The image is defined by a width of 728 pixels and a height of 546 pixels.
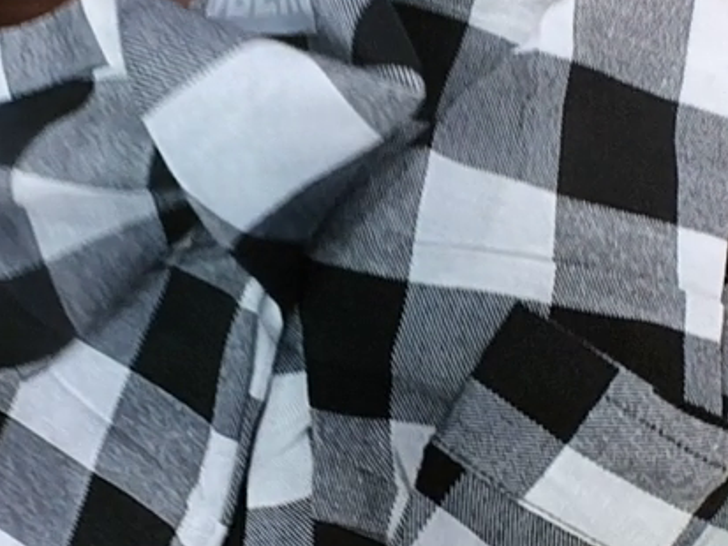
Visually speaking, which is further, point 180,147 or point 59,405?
point 59,405

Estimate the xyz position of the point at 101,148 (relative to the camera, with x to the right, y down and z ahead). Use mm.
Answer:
(-72, -35, 152)

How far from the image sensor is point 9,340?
165 mm

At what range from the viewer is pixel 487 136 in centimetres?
17.2

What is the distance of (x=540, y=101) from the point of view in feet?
0.541

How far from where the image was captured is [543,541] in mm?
132

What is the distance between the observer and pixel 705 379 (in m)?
0.144

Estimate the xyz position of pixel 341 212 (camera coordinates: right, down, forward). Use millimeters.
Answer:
(-7, -18, 179)

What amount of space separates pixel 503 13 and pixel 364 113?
8.6 cm

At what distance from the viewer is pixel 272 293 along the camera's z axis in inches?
6.80

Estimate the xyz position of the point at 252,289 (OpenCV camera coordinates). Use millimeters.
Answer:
(-33, 5, 177)

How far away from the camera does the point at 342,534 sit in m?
0.156

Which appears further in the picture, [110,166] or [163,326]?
[163,326]

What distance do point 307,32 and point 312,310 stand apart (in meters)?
0.084

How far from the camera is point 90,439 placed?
0.568 ft

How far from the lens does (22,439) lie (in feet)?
0.565

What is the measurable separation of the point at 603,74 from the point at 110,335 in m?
0.174

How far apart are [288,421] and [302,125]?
3.26 inches

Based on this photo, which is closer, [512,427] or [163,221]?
[512,427]

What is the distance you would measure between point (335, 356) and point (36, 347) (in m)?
0.098

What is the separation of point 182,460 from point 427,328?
0.268ft
